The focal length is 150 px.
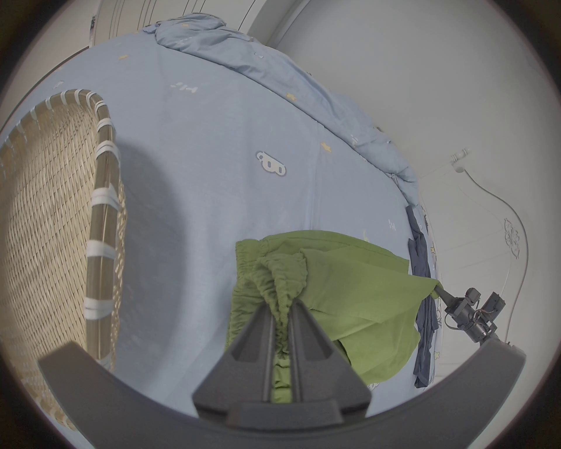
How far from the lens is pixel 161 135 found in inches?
5.59

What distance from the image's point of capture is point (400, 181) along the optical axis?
62.8 cm

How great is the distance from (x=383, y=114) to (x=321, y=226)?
60.85 inches

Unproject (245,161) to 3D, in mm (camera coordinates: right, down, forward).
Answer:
(-48, -86, 195)

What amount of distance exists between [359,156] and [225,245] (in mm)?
508

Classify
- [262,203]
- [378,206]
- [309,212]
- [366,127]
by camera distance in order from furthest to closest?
[366,127] > [378,206] > [309,212] > [262,203]

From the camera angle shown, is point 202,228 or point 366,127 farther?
point 366,127

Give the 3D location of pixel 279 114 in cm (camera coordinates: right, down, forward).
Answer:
(-0.3, -24.3, 28.8)

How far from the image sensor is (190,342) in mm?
99

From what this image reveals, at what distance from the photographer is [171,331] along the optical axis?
9.4cm

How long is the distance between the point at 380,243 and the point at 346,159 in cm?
23.9

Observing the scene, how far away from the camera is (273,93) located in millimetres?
320

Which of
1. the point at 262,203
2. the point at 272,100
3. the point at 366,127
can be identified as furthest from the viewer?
the point at 366,127

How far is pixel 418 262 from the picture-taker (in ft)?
1.44

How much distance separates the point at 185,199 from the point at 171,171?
4.0 centimetres

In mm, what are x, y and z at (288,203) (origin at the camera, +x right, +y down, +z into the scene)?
(10, -30, 209)

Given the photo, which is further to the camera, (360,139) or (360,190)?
(360,139)

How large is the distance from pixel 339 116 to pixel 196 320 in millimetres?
581

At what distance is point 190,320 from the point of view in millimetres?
107

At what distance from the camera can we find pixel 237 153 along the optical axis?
19.4cm

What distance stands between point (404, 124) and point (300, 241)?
1.73 meters

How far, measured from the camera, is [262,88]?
12.00 inches

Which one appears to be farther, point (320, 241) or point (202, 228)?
point (320, 241)
